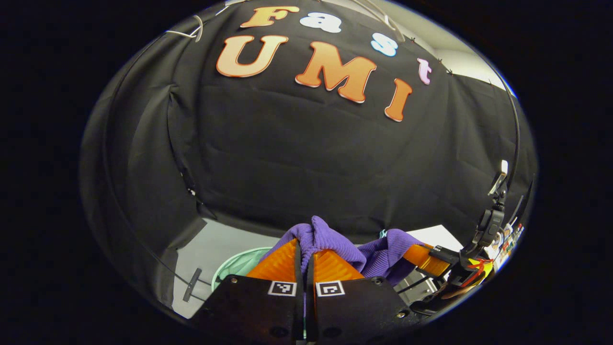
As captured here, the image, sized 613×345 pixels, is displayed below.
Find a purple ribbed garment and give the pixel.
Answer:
[330, 242]

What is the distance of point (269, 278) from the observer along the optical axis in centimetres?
7.8
